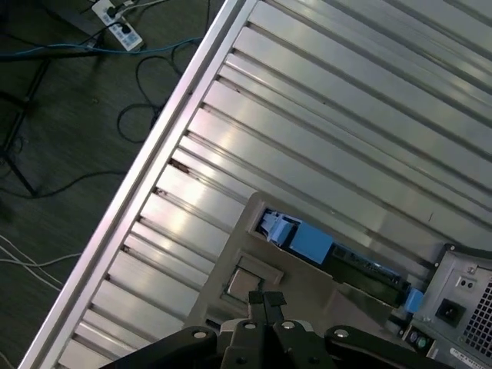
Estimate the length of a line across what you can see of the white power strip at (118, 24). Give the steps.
Actual span: about 7.4 cm
Edge pixels: (111, 31), (125, 19)
Span in the image = sqrt((125 - 111)^2 + (31 - 19)^2) = 18 px
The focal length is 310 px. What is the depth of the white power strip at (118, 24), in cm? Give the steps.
Depth = focal length * actual span / span in the image = 310 * 7.4 / 18 = 127.4 cm
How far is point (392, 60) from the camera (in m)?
0.390
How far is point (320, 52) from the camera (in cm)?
38.7
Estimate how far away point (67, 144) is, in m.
1.197
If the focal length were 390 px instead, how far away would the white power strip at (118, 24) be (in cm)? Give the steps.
Depth = focal length * actual span / span in the image = 390 * 7.4 / 18 = 160.3 cm
